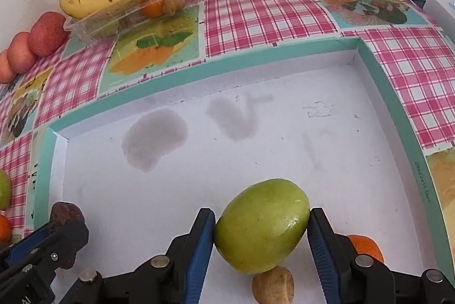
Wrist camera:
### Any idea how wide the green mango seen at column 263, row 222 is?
About 4.9 centimeters, judging by the image.

